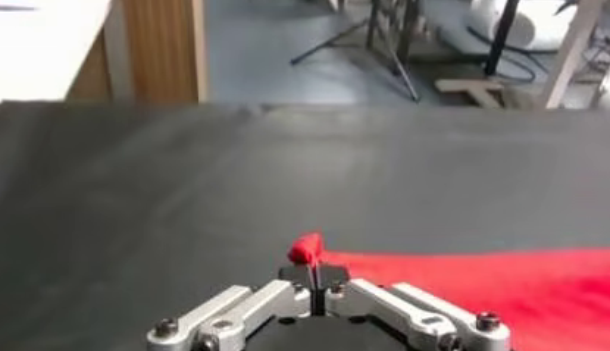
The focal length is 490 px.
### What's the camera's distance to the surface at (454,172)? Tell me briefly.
Approximately 398 mm.

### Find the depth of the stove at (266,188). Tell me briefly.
I'd need a view that shows the stove, and this one doesn't.

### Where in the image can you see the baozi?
This photo doesn't show any baozi.

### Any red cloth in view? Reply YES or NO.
YES

